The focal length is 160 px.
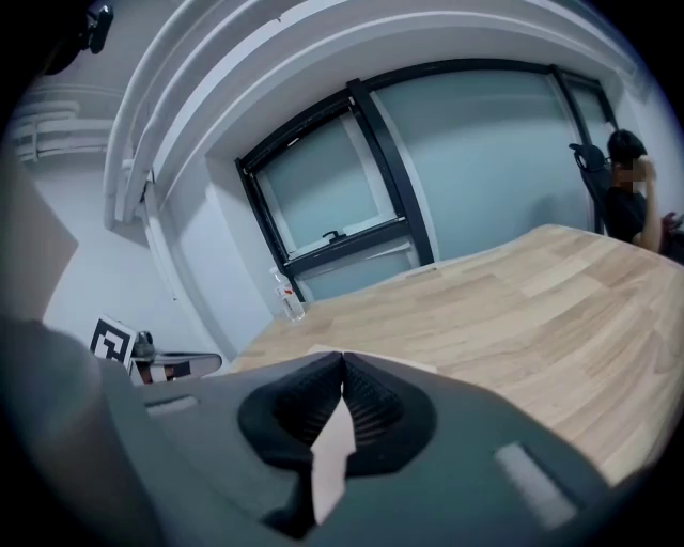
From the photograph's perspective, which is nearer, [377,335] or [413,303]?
[377,335]

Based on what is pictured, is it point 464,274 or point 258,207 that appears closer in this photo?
point 464,274

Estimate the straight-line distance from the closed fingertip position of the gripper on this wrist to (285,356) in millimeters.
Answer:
393

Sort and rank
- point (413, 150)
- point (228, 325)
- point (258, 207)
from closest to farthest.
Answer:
point (413, 150) < point (258, 207) < point (228, 325)

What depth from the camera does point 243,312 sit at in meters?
1.002

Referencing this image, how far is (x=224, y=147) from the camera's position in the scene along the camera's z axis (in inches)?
28.66

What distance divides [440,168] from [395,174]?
29.4cm

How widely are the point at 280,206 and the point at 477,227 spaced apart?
1.293 m

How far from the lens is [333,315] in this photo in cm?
54.5

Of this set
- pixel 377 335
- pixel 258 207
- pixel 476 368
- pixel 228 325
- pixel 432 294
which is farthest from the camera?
pixel 228 325

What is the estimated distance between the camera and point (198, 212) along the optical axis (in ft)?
2.750

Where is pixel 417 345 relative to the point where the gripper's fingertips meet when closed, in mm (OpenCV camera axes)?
(152, 89, 177)

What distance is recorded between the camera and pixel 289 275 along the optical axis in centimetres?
115.3

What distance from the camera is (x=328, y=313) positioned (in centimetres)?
57.6

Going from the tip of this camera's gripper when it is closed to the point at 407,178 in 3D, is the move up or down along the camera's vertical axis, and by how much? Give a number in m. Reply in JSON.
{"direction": "up", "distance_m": 0.534}

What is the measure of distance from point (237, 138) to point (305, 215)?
2.210 ft

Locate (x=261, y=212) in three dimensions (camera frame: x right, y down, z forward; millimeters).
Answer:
(-572, -429, 1024)

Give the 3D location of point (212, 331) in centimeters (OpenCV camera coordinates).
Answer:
(-111.8, 50.3, 111.4)

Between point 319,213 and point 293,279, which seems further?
point 293,279

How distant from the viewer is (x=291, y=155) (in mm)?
912

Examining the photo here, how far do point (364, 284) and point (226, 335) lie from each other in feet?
4.240

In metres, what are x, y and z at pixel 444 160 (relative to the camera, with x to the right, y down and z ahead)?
(0.570, -0.634, 0.713)

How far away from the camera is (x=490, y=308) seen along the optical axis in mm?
268

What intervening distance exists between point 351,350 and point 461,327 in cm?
24.0

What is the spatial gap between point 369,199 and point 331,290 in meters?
0.670

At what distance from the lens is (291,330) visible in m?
0.558

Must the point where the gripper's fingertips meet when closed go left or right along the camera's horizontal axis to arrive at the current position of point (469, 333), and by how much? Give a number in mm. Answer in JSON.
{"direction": "right", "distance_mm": 244}
